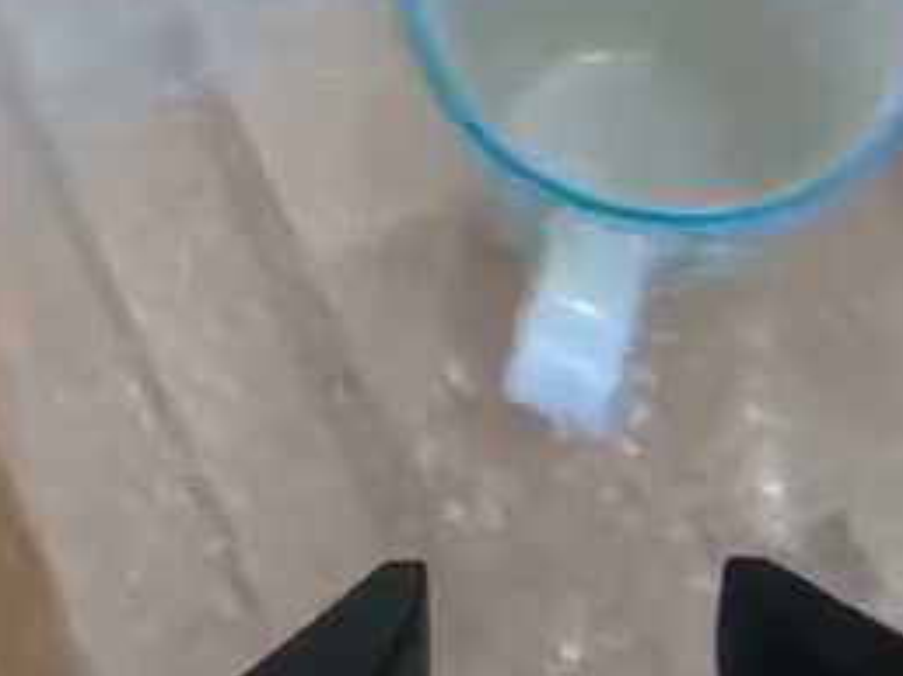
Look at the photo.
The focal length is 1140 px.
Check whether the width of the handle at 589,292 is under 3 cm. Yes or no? Yes
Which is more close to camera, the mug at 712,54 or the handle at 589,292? handle
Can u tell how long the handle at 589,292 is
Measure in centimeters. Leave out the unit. 3.3
